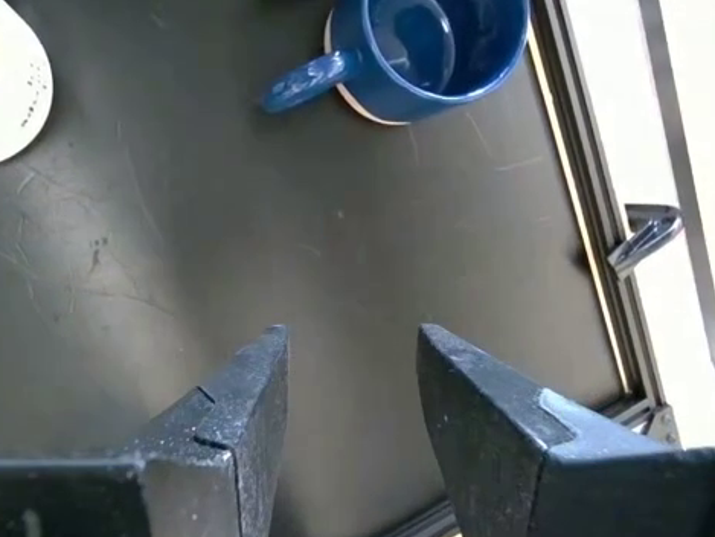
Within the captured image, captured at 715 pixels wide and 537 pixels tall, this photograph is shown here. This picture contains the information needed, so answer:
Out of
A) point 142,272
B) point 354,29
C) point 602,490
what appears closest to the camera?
point 602,490

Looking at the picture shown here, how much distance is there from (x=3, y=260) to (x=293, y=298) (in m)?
0.19

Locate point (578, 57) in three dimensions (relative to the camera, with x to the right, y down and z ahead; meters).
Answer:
(0.175, -0.168, 0.405)

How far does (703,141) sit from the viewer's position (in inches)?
64.90

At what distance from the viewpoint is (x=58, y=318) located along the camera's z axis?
30.8cm

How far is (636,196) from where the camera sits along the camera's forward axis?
0.47 meters

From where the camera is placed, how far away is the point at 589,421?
0.07 m

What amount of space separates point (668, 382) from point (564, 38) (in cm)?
32.2

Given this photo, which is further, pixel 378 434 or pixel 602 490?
pixel 378 434

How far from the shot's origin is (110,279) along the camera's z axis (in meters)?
0.32

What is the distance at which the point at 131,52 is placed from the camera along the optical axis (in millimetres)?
306

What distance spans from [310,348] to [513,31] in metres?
0.25

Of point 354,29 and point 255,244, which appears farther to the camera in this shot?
point 255,244

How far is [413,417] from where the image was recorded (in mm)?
403

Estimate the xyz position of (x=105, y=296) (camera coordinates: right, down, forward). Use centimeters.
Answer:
(-16.8, 1.9, 31.6)

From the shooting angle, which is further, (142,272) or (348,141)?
(348,141)

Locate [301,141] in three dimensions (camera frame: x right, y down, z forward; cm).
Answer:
(-4.1, -9.0, 34.9)

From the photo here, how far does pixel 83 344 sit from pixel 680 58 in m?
1.84

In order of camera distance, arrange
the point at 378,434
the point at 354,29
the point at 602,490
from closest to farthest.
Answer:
the point at 602,490, the point at 354,29, the point at 378,434

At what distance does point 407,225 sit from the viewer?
38.3 cm

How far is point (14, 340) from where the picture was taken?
0.986 ft

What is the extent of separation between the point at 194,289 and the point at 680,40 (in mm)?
1772

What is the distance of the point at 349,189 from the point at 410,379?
0.16 meters
